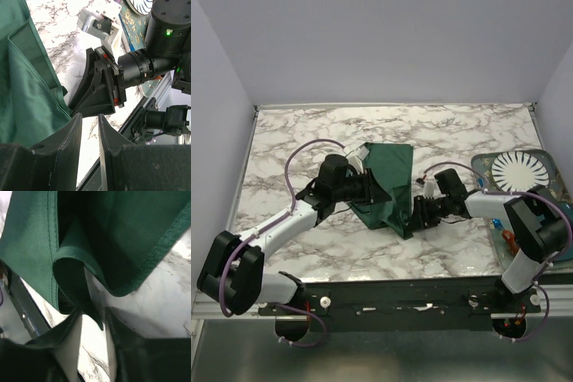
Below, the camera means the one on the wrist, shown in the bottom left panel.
Input: In the left-right direction, how far is the napkin located at column 103, row 239 from the fingers, in mm? Roughly is fine. Answer in JSON. Use signs: + is right.
Output: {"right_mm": 9}
Input: how far in front of the tool tip is the napkin located at column 103, row 239, along the approach
In mm, please. Roughly is fine. Answer in JSON.
Output: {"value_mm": 31}
